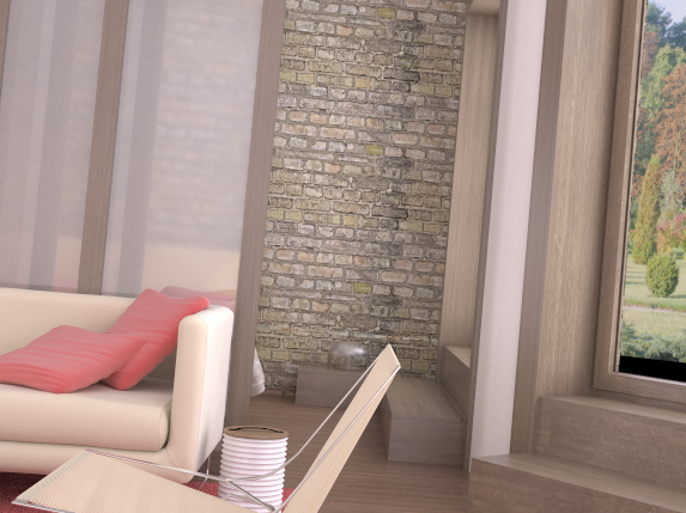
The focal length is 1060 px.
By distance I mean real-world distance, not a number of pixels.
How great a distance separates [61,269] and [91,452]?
6.29 ft

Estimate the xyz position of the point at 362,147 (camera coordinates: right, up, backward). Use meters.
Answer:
(0.14, 0.79, -7.65)

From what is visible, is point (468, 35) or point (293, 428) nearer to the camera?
point (293, 428)

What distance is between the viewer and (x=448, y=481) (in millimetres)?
4994

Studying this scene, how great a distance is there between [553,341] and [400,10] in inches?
148

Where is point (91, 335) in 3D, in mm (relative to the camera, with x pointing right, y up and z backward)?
(-969, -304, -4203)

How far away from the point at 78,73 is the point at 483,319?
223 centimetres

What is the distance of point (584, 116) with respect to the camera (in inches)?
183

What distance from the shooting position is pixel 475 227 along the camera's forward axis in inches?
283

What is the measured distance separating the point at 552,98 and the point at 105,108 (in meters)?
1.98

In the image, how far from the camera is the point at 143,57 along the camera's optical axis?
190 inches

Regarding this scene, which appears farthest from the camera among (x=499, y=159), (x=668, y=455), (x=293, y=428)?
(x=293, y=428)

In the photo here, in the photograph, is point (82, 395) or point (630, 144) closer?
point (82, 395)

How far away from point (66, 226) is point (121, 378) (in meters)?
1.10

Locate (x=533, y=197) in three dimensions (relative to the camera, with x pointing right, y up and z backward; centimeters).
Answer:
(84, 26, -462)

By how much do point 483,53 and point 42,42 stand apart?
3.31 m

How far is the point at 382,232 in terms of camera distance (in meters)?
7.64

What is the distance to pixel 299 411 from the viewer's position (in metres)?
6.88

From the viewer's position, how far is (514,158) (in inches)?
187

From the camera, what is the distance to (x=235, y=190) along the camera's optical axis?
4.82 meters

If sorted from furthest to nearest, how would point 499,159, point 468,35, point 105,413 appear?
point 468,35
point 499,159
point 105,413

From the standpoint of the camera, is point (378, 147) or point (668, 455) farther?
point (378, 147)

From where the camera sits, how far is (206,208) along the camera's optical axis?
15.8 ft
